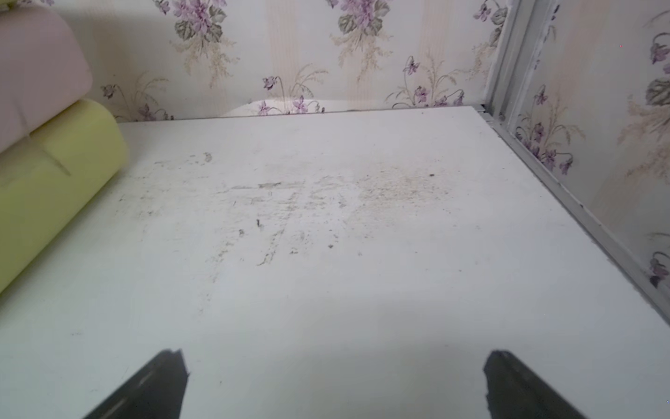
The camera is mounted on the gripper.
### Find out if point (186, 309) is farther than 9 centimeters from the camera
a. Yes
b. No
a

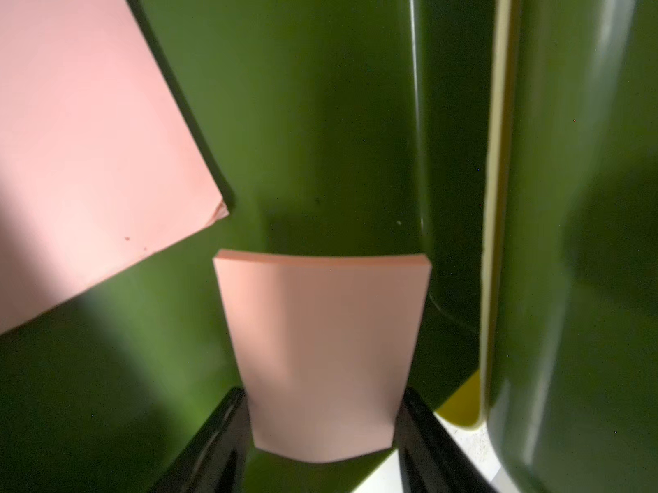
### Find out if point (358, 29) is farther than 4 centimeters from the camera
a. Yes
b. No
a

